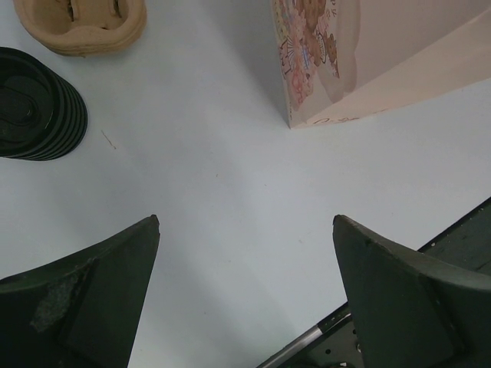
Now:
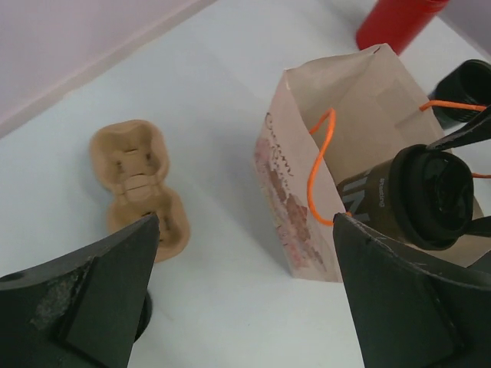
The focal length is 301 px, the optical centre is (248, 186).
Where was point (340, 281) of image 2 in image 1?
[362, 82]
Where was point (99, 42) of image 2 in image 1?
out of view
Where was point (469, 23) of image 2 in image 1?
out of view
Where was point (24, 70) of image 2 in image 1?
out of view
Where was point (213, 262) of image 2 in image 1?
[182, 83]
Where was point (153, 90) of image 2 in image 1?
out of view
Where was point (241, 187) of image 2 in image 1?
out of view
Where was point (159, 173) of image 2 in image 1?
out of view
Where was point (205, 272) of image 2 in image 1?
[169, 94]
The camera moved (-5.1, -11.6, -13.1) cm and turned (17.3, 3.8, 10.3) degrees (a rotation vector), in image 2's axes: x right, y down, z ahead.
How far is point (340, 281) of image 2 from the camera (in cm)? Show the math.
Same point in image 1: (362, 82)
Lens distortion: small
Corrected for the turn = (362, 82) rotated by (-17.3, -3.8, -10.3) degrees = (323, 162)
Parallax in y = 162 − 281 = -119 px
Pixels from centre = 162 − 186 = -24 px
Depth = (focal length × move down − pixels from centre × move ahead) ÷ parallax = (301 × (-11.6) − (-24) × (-13.1)) ÷ (-119) = (-3491.6 − 314.4) ÷ (-119) = -3806 ÷ (-119) = 32.0 cm
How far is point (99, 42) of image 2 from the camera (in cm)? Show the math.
Same point in image 1: out of view, so can't triangulate
Depth ≈ 51.6 cm
